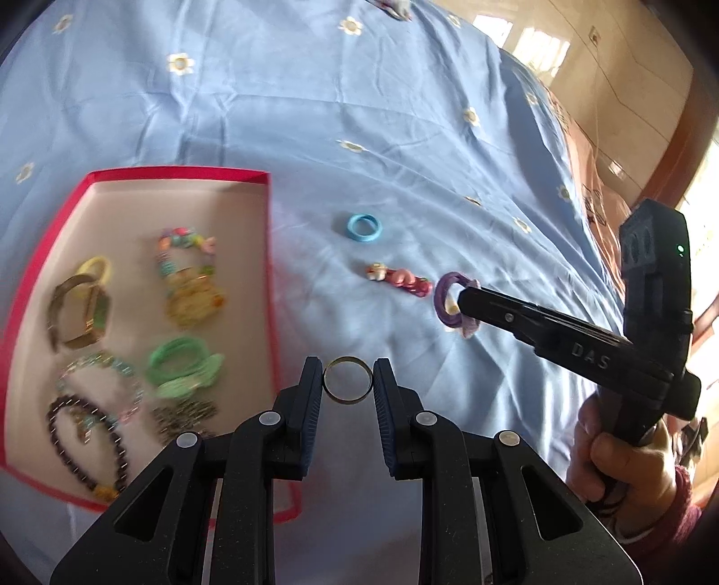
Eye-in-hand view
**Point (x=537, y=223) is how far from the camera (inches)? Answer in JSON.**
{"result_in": 19.9}

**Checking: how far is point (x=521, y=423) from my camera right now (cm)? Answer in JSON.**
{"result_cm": 17.1}

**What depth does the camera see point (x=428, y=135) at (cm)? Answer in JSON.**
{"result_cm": 46.0}

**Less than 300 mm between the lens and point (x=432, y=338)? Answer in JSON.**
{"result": true}

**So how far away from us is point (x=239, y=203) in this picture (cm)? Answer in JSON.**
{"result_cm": 24.6}

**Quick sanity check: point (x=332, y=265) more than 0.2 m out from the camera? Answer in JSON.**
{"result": true}

